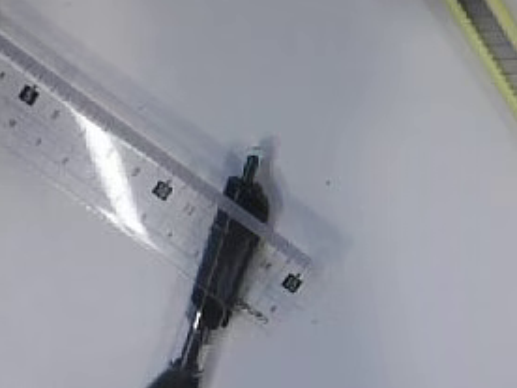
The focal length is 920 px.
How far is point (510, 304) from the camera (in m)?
0.30
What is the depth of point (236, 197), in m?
0.29
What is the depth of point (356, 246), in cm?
29.7
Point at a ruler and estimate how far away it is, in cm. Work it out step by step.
Location: (44, 109)
Edge pixels: (58, 186), (120, 101)
Apparent size = √((120 − 58)² + (186 − 101)²) = 105 px
Real size ≈ 3.3 cm
Distance from the camera = focal length × real size / apparent size = 920 × 3.3 / 105 = 28.9 cm
